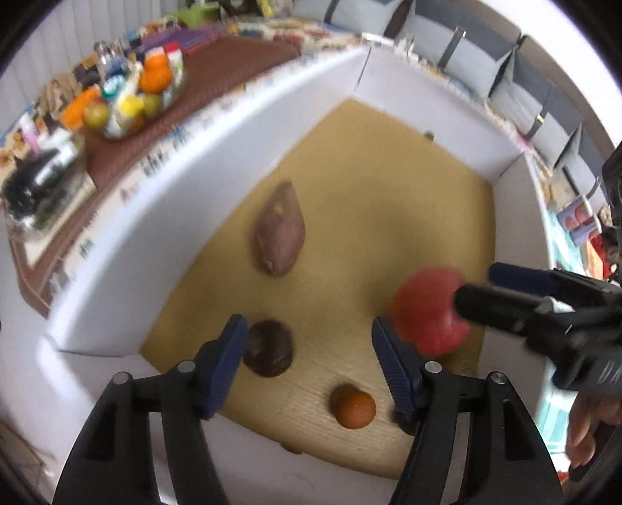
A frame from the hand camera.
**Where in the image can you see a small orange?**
[353, 406]

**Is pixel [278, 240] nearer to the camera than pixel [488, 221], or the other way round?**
Pixel [278, 240].

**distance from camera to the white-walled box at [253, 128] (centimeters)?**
15.5 centimeters.

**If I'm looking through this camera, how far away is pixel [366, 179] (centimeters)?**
25.6 centimeters.

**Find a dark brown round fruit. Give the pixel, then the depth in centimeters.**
[269, 349], 15.6 centimeters

